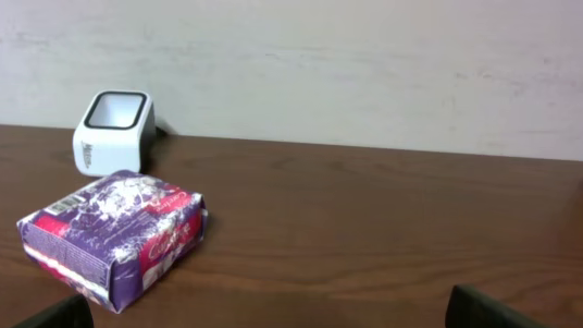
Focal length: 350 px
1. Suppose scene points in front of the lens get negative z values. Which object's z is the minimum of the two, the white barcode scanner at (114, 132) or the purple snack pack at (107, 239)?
the white barcode scanner
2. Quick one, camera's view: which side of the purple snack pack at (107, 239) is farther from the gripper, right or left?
left
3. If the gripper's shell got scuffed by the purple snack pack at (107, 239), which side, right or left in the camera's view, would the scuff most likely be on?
left
